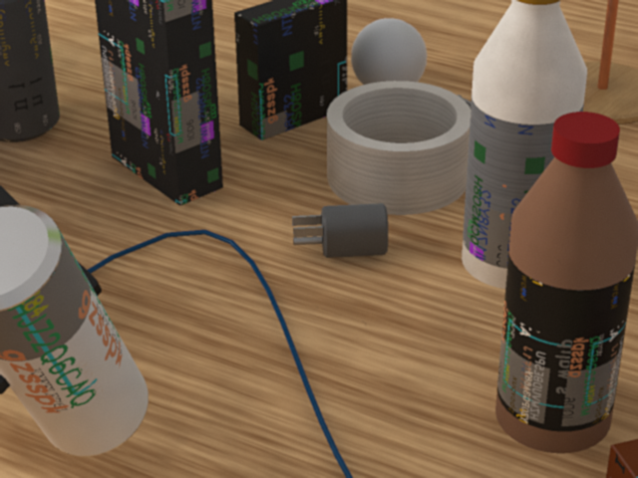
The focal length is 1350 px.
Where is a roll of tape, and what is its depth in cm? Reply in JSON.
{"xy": [398, 165], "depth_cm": 85.6}
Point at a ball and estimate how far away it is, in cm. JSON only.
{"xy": [389, 53], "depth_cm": 97.6}
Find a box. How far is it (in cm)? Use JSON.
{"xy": [289, 63], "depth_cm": 94.0}
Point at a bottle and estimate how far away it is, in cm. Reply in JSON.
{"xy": [567, 293], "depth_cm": 63.3}
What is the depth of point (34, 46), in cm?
92.4
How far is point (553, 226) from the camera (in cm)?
62.4
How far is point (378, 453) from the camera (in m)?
0.691
